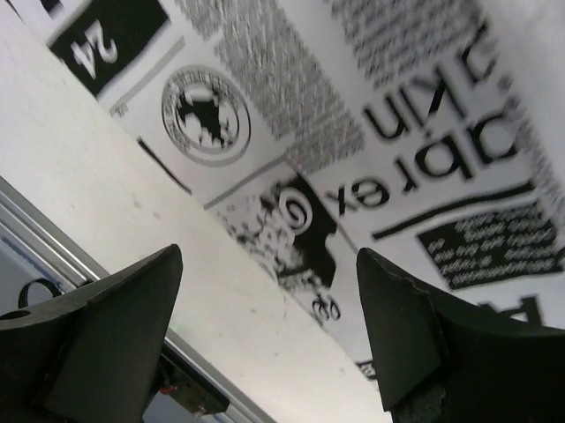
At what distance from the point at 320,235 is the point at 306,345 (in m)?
0.109

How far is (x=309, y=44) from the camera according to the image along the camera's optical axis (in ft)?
0.466

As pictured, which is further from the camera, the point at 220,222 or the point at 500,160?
the point at 220,222

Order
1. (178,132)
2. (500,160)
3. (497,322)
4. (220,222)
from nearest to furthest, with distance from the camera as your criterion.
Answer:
(497,322)
(500,160)
(178,132)
(220,222)

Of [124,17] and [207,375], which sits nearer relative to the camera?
[124,17]

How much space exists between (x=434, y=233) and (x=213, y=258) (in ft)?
0.476

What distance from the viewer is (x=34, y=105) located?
21.8cm

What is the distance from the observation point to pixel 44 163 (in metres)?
0.249

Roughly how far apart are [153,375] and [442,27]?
0.161 meters

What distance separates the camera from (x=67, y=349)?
2.73 inches

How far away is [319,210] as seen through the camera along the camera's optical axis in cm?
18.8

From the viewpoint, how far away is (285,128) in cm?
16.7

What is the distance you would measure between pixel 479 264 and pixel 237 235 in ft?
0.452

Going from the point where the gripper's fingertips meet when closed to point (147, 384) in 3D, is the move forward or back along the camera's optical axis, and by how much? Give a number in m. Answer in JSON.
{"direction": "back", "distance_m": 0.036}

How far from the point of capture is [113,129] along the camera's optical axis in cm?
20.6

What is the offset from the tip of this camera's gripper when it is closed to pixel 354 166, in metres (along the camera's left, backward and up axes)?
(-0.041, -0.017, 0.041)

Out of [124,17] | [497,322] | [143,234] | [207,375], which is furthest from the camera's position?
[207,375]

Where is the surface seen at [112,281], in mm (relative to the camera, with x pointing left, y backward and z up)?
(50, -101, -19)

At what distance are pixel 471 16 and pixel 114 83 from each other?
17.1cm

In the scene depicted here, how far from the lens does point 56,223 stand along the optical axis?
0.289 metres

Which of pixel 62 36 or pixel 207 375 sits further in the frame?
pixel 207 375

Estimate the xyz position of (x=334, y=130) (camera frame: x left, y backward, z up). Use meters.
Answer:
(-0.024, -0.160, 0.040)

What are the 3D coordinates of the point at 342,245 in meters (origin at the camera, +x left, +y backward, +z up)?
(-0.034, -0.196, -0.016)

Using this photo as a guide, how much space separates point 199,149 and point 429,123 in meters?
0.118

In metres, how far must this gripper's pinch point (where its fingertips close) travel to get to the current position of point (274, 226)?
0.057

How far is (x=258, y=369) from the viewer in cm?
30.9

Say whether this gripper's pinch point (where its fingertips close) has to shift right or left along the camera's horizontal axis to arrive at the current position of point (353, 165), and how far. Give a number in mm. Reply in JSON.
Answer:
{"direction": "right", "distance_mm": 40}
